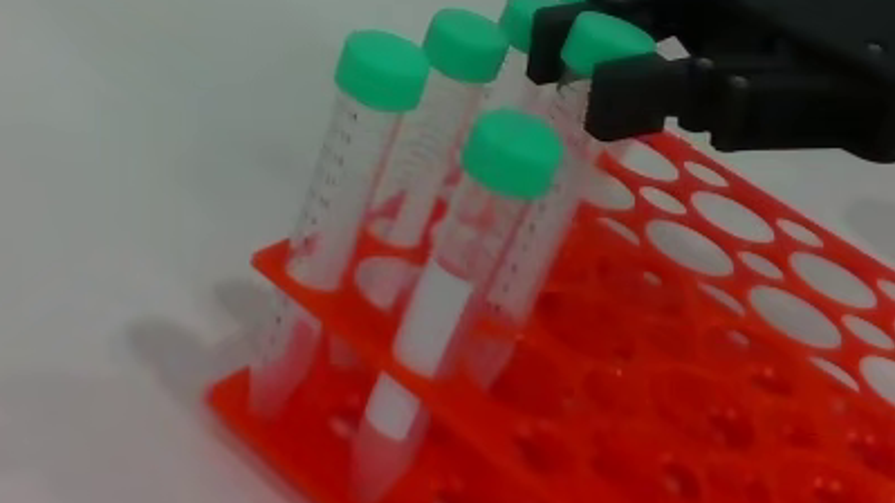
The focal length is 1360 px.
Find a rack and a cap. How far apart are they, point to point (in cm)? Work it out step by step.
Rack: pixel (761, 432), depth: about 36.1 cm
Cap: pixel (609, 41), depth: about 33.7 cm
Gap in the image plane: about 11.1 cm
Depth gap = 36.1 - 33.7 = 2.4 cm
Straight-line distance = sqrt(gap in the image plane^2 + depth gap^2) = sqrt(11.1^2 + 2.4^2) = 11.4 cm
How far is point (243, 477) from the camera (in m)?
0.357
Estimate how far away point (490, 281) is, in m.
0.332
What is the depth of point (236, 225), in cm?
45.2
